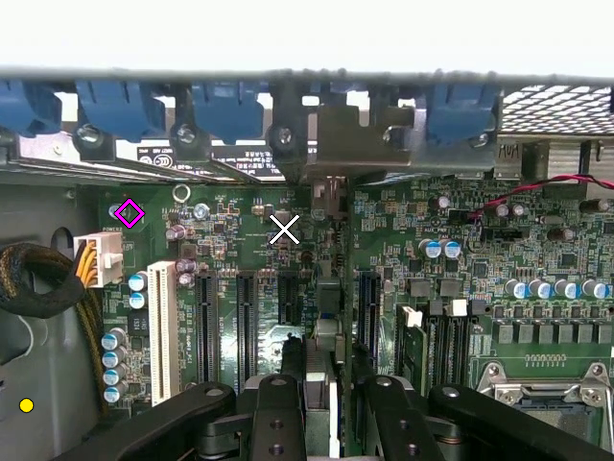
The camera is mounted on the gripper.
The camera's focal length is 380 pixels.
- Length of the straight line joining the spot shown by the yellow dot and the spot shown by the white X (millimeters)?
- approx. 130 millimeters
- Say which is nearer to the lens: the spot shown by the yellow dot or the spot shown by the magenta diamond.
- the spot shown by the yellow dot
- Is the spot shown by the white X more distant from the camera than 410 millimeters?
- no
